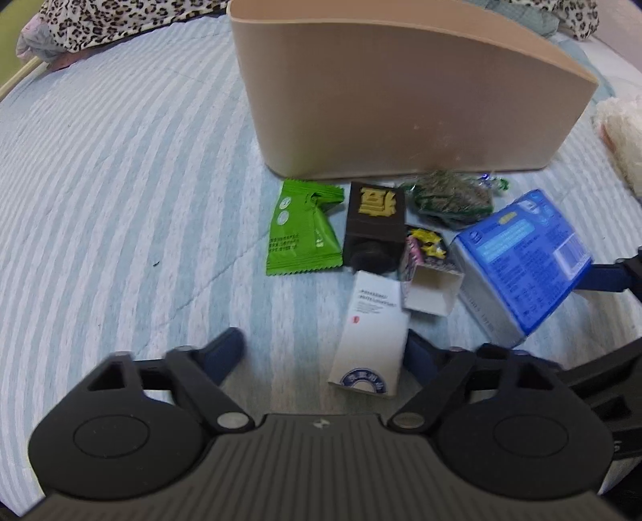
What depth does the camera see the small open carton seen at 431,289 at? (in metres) 0.126
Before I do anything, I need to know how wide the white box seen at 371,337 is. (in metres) 0.030
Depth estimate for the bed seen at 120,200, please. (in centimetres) 19.2
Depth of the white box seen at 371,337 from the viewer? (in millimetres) 134
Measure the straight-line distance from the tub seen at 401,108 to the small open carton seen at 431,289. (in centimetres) 10.2
